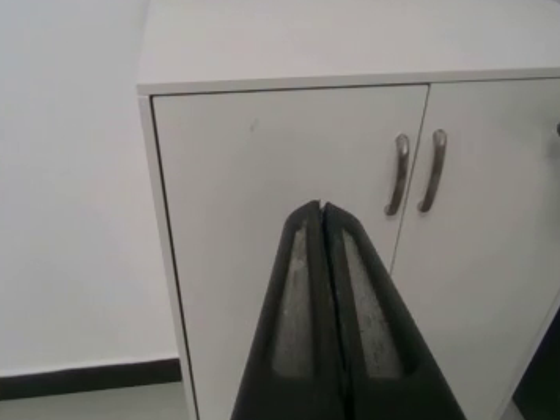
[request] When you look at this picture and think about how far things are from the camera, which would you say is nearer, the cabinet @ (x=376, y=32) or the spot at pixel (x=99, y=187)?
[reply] The cabinet @ (x=376, y=32).
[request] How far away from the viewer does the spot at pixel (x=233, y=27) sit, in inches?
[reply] 22.5 in.
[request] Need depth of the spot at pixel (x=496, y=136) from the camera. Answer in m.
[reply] 0.543 m.
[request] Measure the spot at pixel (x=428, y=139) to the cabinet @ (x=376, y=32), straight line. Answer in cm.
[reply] 13.7 cm.
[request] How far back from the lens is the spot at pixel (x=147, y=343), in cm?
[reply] 99.8 cm.
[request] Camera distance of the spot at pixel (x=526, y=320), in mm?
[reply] 736 mm.
